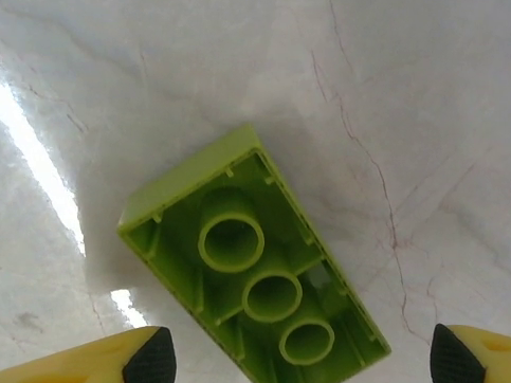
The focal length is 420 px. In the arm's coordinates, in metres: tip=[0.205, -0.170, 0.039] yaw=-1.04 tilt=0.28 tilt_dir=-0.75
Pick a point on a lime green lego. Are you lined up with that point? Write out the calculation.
Lime green lego: at (257, 274)
Spot straight below the gripper: (298, 337)
Offset right in the picture ~ -0.008 m
Offset up in the picture ~ 0.018 m
Picture right, in the arm's axes = (cos(yaw), sin(yaw)) = (cos(-1.04), sin(-1.04)) = (0.506, -0.862)
Picture up, in the arm's axes = (-sin(yaw), cos(yaw)) = (0.862, 0.506)
Move = offset right * picture right + offset up * picture up = -0.008 * (0.506, -0.862) + 0.018 * (0.862, 0.506) = (0.011, 0.016) m
New position = tip + move = (0.205, -0.170) + (0.011, 0.016) = (0.216, -0.154) m
Length of the move = sqrt(0.011**2 + 0.016**2) = 0.019 m
Lined up (within 0.02 m)? 0.019 < 0.02, so yes
